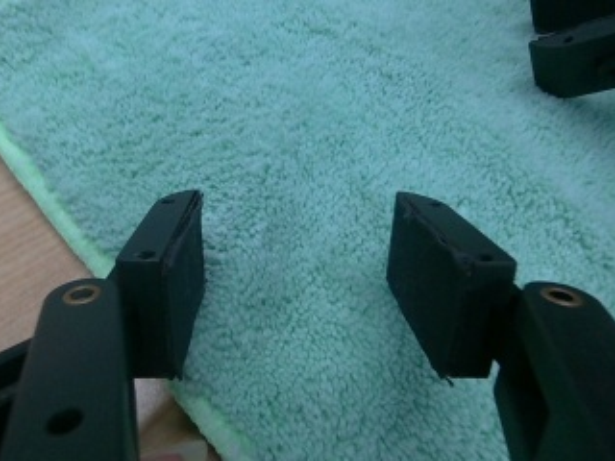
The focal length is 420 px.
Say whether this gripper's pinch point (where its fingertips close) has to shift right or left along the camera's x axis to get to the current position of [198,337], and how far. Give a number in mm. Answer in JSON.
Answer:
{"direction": "left", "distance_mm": 19}

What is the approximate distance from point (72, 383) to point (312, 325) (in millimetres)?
55

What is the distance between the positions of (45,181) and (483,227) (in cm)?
11.9

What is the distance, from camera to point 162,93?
0.422ft

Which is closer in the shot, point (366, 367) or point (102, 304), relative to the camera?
point (102, 304)

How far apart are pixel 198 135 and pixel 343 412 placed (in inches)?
3.31

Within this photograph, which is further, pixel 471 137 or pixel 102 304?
pixel 471 137

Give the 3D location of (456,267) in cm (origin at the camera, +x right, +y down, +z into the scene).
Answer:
(2.5, 0.6, 7.4)

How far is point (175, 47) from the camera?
0.14 metres

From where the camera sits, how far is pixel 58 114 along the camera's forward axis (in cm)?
11.6

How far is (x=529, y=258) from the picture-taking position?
119mm

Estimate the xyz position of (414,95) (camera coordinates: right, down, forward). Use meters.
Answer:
(0.037, -0.048, 0.150)

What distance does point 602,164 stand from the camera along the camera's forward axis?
0.469ft

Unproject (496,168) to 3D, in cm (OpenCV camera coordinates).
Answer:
(5.9, -2.0, 13.6)

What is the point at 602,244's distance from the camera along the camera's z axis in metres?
0.12

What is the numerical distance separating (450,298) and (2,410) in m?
0.07

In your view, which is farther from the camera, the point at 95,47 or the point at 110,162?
the point at 95,47

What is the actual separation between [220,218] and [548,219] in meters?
0.09

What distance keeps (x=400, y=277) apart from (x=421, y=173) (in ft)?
0.15

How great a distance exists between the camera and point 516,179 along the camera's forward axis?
0.13 m

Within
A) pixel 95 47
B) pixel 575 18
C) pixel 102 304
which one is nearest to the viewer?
pixel 102 304

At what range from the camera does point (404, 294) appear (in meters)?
0.09

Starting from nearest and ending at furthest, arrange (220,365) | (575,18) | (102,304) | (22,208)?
(102,304), (220,365), (22,208), (575,18)

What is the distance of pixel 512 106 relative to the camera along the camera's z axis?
0.508 ft

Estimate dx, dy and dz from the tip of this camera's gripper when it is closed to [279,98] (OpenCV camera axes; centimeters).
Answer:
(-0.5, -3.9, 3.0)

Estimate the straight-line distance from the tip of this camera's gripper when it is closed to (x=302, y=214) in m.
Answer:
0.004

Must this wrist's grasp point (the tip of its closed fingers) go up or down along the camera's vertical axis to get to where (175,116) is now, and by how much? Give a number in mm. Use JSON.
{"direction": "up", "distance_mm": 30}
